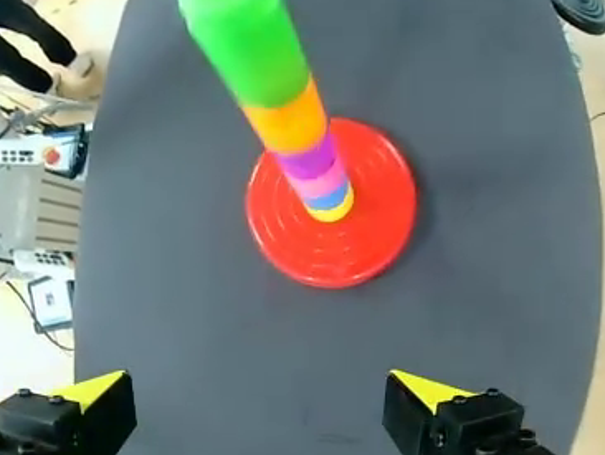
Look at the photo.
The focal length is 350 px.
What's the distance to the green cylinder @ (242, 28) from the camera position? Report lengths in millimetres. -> 93 mm.
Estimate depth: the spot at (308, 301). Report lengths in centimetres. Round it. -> 35 cm.
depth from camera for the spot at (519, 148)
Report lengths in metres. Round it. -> 0.32 m.
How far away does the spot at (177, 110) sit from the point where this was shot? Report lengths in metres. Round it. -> 0.42 m.
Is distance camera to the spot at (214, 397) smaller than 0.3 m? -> No.
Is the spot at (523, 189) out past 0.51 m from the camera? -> No.
